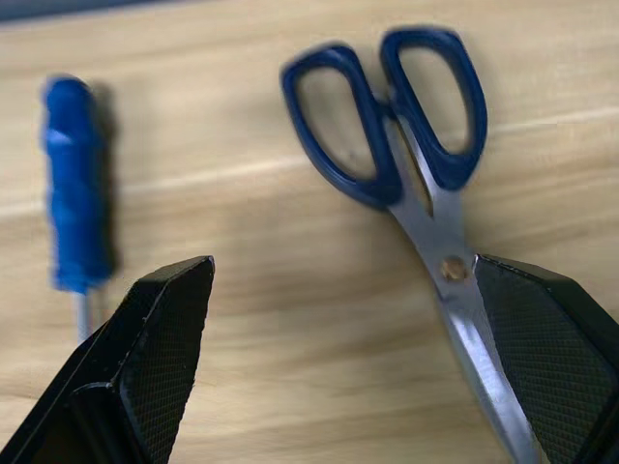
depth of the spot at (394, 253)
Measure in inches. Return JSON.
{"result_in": 6.0}
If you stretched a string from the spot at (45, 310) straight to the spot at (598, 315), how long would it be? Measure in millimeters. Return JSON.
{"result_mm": 174}
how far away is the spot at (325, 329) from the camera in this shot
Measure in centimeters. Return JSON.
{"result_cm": 14.4}
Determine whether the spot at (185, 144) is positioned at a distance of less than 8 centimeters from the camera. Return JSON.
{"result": false}
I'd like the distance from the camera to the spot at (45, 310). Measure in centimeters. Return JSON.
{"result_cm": 14.6}
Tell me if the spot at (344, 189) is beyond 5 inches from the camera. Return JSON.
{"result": true}
